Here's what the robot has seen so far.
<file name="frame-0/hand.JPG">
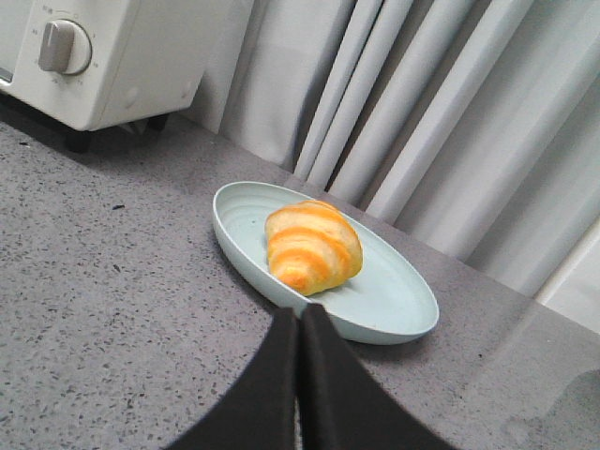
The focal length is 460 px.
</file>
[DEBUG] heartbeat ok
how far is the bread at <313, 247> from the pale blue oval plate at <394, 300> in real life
0.112 metres
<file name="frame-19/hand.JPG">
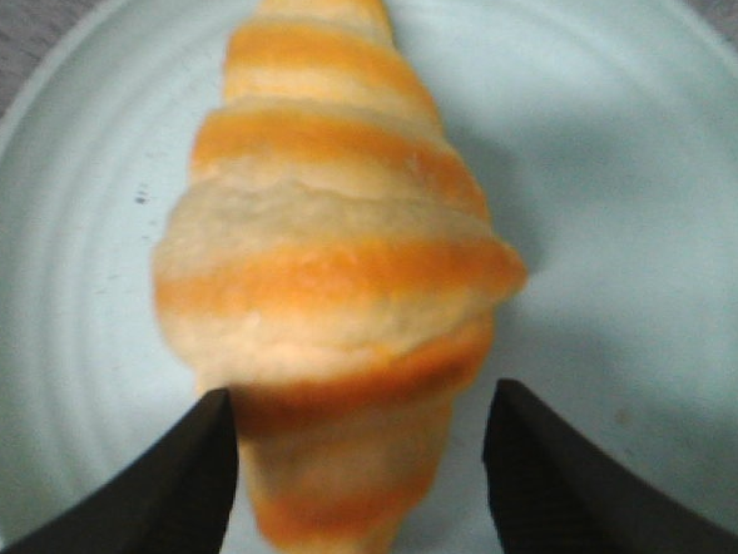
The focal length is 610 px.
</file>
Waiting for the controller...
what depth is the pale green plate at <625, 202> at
0.175 metres
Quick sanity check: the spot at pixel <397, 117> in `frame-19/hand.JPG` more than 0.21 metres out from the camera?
No
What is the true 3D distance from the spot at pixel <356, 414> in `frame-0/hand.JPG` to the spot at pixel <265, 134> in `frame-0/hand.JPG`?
0.591 metres
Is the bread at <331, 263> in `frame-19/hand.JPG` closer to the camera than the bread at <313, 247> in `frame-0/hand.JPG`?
Yes
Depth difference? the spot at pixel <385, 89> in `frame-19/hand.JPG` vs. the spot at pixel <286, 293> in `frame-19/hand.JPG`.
0.025 metres
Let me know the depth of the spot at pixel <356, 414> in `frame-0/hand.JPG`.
0.069 metres
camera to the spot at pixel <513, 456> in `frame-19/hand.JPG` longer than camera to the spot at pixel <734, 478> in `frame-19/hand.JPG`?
No
